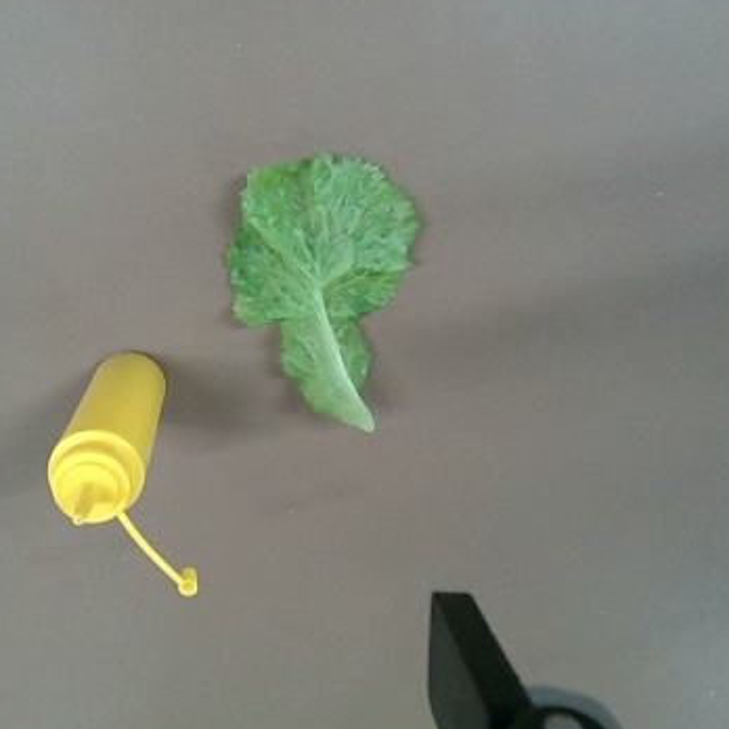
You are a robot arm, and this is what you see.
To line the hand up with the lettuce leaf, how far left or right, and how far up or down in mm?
right: 53, then up: 53
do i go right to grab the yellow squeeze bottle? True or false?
False
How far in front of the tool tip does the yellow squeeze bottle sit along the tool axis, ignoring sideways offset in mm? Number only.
234
